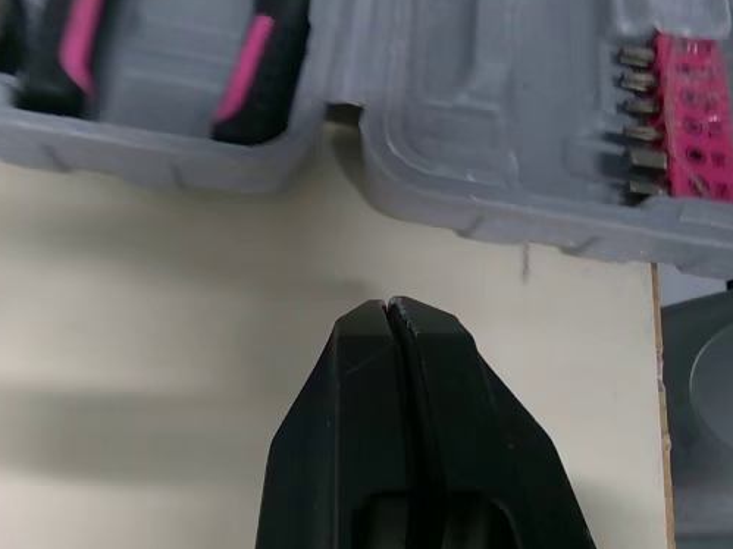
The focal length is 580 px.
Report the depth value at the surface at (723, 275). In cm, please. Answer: The surface at (723, 275) is at a depth of 13.1 cm.
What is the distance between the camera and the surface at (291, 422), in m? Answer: In camera coordinates, the surface at (291, 422) has a depth of 0.069 m.
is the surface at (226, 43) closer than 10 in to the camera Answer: yes
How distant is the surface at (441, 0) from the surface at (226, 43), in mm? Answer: The straight-line distance between the surface at (226, 43) and the surface at (441, 0) is 56 mm.
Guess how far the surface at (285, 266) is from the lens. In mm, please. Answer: In camera coordinates, the surface at (285, 266) has a depth of 123 mm.
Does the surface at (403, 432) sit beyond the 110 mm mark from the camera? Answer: no
